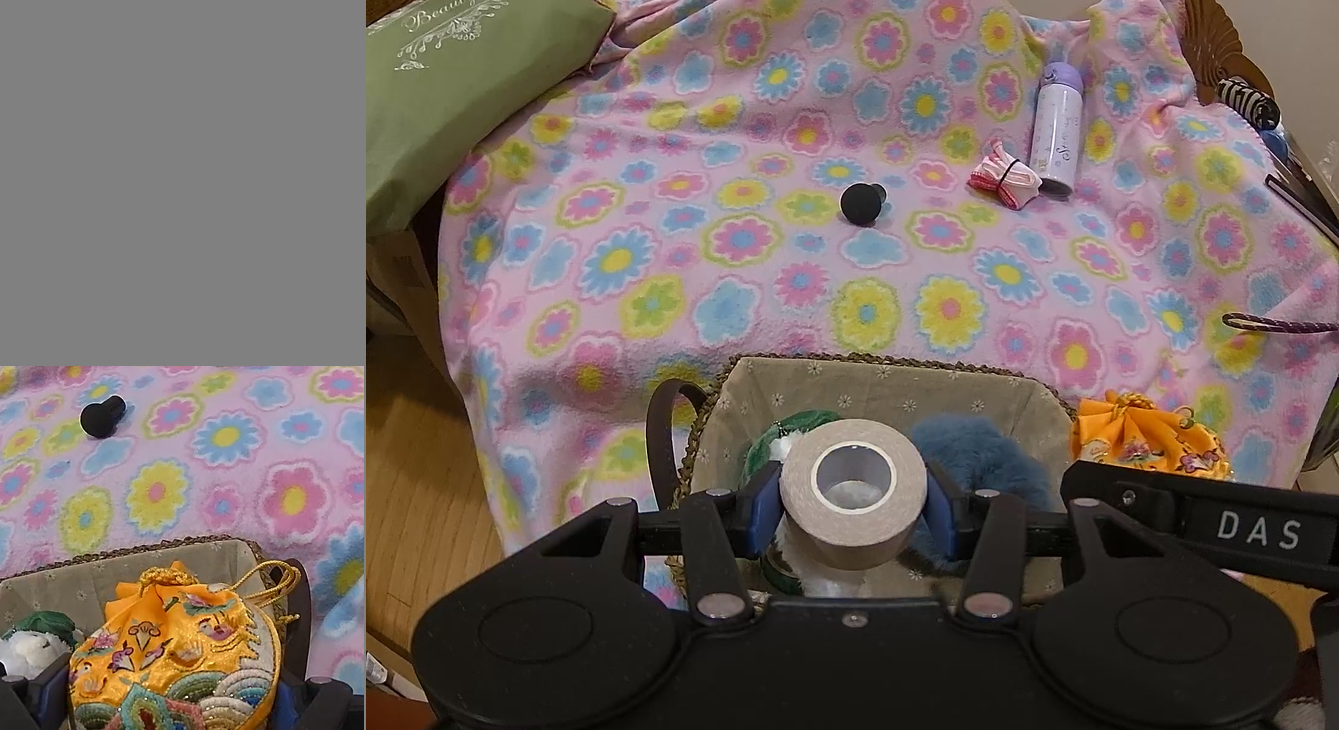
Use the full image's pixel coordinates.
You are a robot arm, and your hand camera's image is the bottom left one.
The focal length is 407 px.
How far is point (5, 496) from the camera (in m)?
0.407
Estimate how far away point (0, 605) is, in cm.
33.3
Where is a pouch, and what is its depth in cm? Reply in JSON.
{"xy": [173, 677], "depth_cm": 10.3}
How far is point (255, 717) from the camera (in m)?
0.101
